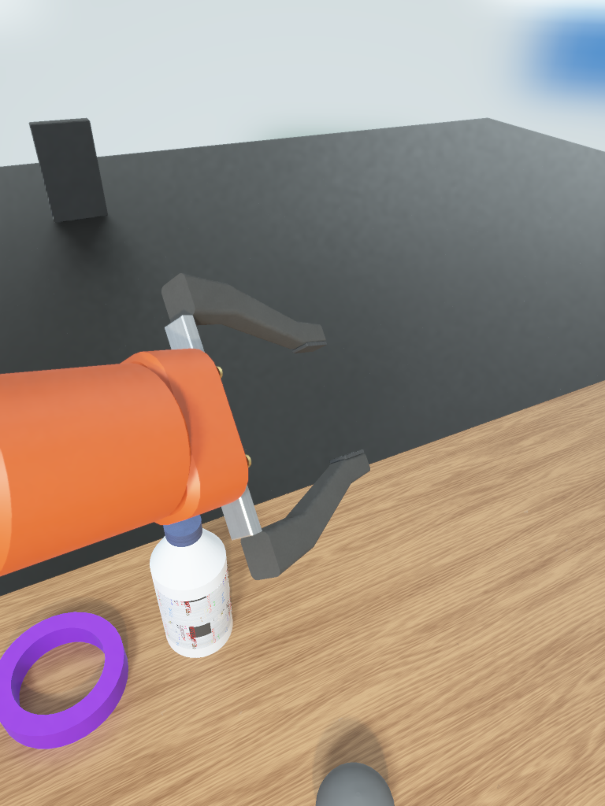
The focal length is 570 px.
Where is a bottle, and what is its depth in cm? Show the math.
Position in the image: (192, 588)
Edge pixels: (157, 595), (227, 579)
Size in the image = √((227 - 157)² + (595 - 579)²) = 72 px
Physical size ≈ 5.9 cm
Distance = focal length · physical size / size in the image = 570 · 5.9 / 72 = 46.7 cm
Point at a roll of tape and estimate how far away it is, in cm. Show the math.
Position in the image: (83, 712)
Edge pixels: (64, 613), (64, 745)
Size in the image = 745 - 613 = 132 px
Physical size ≈ 10.9 cm
Distance = focal length · physical size / size in the image = 570 · 10.9 / 132 = 47.1 cm
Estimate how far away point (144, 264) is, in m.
2.712
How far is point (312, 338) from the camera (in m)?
0.274
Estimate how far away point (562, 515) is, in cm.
66.6
